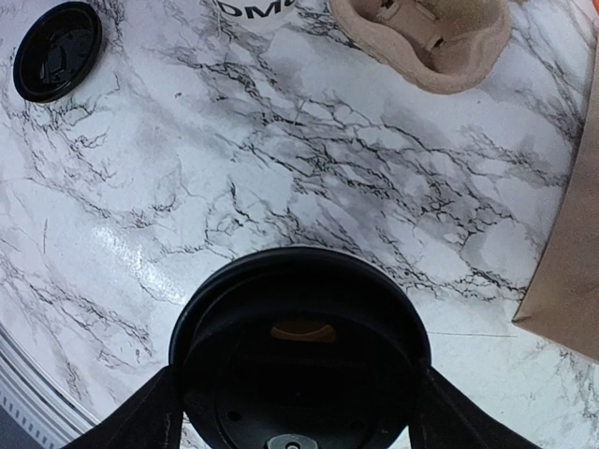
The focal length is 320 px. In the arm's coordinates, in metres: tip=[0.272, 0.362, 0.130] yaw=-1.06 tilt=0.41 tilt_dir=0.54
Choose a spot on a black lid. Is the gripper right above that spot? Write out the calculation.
Black lid: at (57, 53)
Where the gripper would land: (295, 385)
Gap right in the picture ≈ -0.197 m
Gap up in the picture ≈ 0.189 m
Picture right, in the arm's axes = (cos(yaw), sin(yaw)) = (cos(-1.06), sin(-1.06)) = (0.489, -0.872)
Picture up, in the arm's axes = (-sin(yaw), cos(yaw)) = (0.872, 0.489)
Move = gap right * picture right + gap up * picture up = -0.197 * (0.489, -0.872) + 0.189 * (0.872, 0.489) = (0.068, 0.264) m
Goal = tip + move = (0.272, 0.362) + (0.068, 0.264) = (0.340, 0.626) m
Distance to move = sqrt(0.068^2 + 0.264^2) = 0.273 m
Lined up (within 0.02 m)? 0.273 >= 0.02, so no
